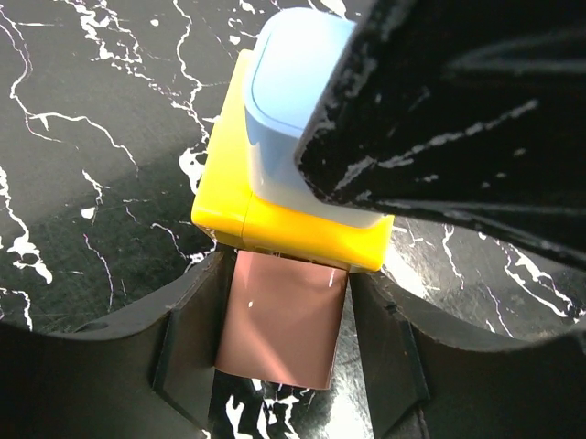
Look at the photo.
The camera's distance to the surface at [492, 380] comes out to 2.0 inches.
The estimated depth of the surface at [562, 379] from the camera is 1.6 inches.
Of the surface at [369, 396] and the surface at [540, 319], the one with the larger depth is the surface at [540, 319].
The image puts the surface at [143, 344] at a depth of 2.5 inches.
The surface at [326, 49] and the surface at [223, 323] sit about 3.6 inches from each other.
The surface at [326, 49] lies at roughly 2.6 inches from the camera.
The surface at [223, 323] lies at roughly 4.8 inches from the camera.
